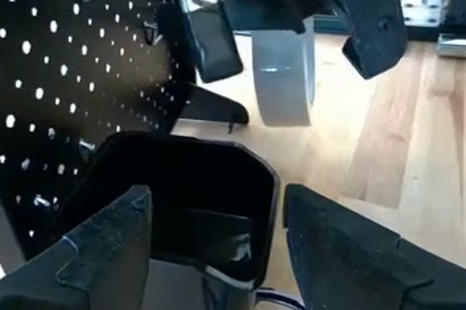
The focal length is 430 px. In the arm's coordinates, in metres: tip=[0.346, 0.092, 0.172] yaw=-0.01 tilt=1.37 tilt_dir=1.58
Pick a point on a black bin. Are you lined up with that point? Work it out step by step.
Black bin: at (213, 184)
Where the gripper would land if lowered vertically: below the image
Gap right in the image ≈ -0.005 m
Gap up in the image ≈ 0.134 m
Image right, in the arm's axes = (cos(yaw), sin(yaw)) = (cos(-0.01), sin(-0.01)) = (1.000, -0.010)
Image up, in the arm's axes = (-sin(yaw), cos(yaw)) = (0.010, 1.000)
Move = gap right * image right + gap up * image up = -0.005 * (1.000, -0.010) + 0.134 * (0.010, 1.000) = (-0.004, 0.134) m
Target = tip + move = (0.346, 0.092) + (-0.004, 0.134) = (0.342, 0.226) m
Length of the move = sqrt((-0.004)^2 + 0.134^2) = 0.134 m
Lined up (within 0.02 m)? 0.134 >= 0.02, so no
